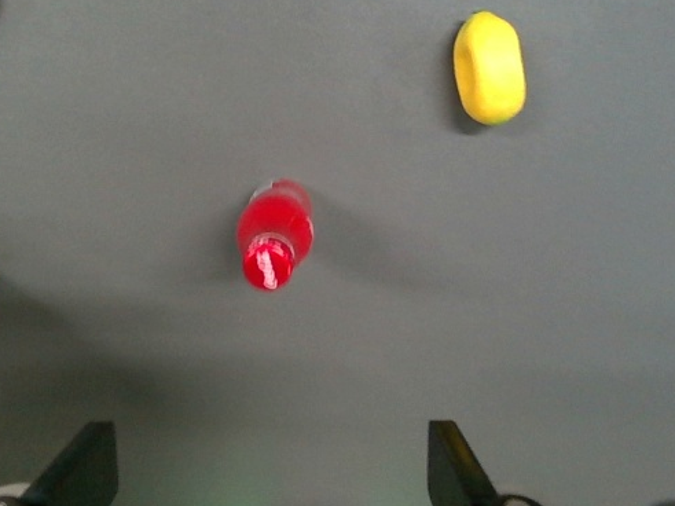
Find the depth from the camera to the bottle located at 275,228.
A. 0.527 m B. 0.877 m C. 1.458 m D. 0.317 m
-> D.
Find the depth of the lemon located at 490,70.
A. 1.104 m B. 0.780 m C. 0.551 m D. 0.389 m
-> D.
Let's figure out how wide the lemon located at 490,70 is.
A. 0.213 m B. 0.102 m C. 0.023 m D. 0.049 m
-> D.
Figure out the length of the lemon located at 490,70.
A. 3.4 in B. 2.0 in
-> A.
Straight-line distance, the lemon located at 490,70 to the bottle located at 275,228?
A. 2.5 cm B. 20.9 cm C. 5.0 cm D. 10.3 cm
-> B.
